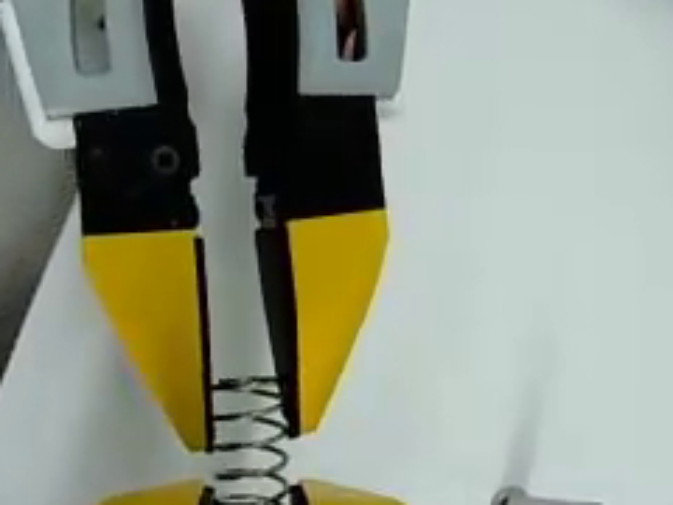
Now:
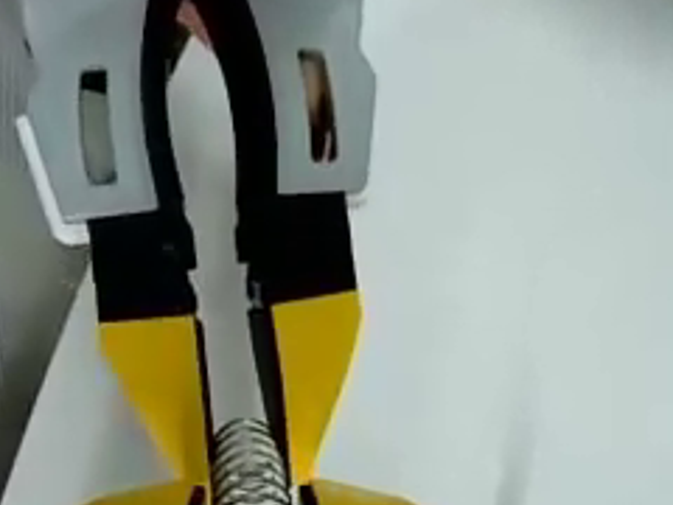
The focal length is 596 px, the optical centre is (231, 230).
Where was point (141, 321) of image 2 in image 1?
[133, 235]
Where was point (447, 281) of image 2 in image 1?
[462, 227]
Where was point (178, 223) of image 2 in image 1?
[179, 122]
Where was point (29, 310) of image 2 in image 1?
[15, 251]
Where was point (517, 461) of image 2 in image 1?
[530, 422]
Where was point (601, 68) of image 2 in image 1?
[624, 19]
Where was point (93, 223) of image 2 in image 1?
[81, 119]
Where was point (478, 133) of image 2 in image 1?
[497, 74]
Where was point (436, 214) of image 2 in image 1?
[452, 155]
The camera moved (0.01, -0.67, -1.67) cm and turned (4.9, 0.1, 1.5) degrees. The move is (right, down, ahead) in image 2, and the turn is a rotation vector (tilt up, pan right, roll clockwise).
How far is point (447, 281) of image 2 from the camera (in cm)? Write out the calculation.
Match in image 1: (462, 227)
Lens distortion: too large to triangulate
Depth ≈ 24.6 cm
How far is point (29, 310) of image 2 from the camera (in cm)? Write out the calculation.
Match in image 1: (15, 251)
Lens distortion: too large to triangulate
Depth ≈ 25.5 cm
